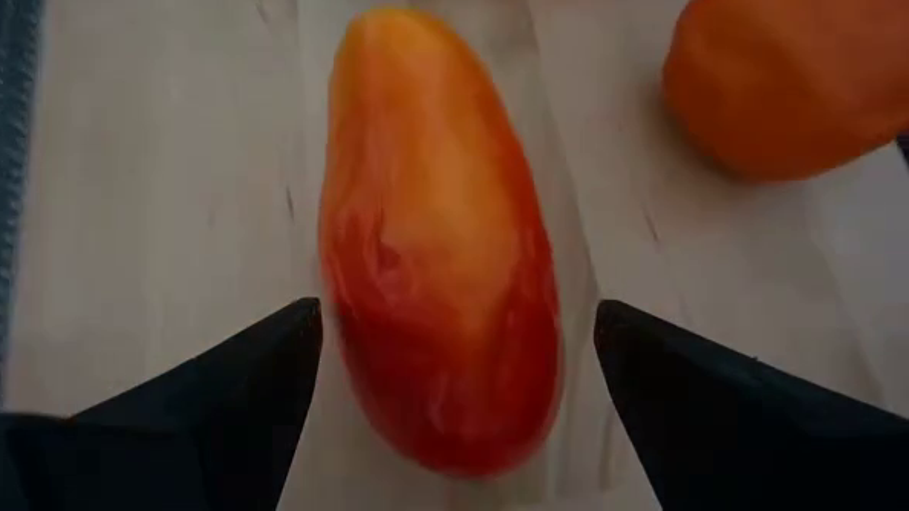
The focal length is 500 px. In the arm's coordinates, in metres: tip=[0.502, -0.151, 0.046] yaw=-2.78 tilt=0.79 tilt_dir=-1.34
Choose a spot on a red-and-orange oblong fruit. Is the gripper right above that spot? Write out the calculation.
Red-and-orange oblong fruit: pixel (435, 266)
Spot straight below the gripper: (468, 326)
Error right in the image ≈ -0.010 m
Error up in the image ≈ 0.008 m
Image right, in the arm's axes = (cos(yaw), sin(yaw)) = (cos(-2.78), sin(-2.78)) = (-0.935, -0.354)
Image up, in the arm's axes = (-sin(yaw), cos(yaw)) = (0.354, -0.935)
Move = error right * image right + error up * image up = -0.010 * (-0.935, -0.354) + 0.008 * (0.354, -0.935) = (0.012, -0.004) m
Goal = tip + move = (0.502, -0.151) + (0.012, -0.004) = (0.514, -0.155) m
Distance to move = sqrt(0.012^2 + (-0.004)^2) = 0.013 m
Lined up (within 0.02 m)? 0.013 < 0.02, so yes
